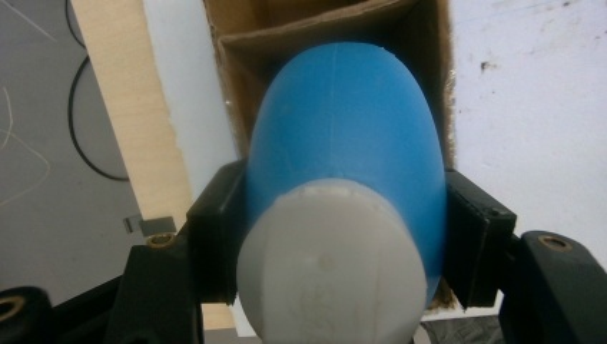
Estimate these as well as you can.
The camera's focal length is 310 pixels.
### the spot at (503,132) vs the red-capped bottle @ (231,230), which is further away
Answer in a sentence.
I'd need a view that shows the red-capped bottle, and this one doesn't.

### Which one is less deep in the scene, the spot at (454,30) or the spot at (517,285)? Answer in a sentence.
Between the spot at (454,30) and the spot at (517,285), the one that comes first in depth is the spot at (517,285).

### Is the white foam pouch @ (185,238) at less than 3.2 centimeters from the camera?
I can't spot any white foam pouch.

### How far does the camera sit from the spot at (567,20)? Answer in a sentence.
The range from the camera to the spot at (567,20) is 25.8 centimeters.

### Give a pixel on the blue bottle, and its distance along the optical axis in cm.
(344,136), 7.5 centimeters

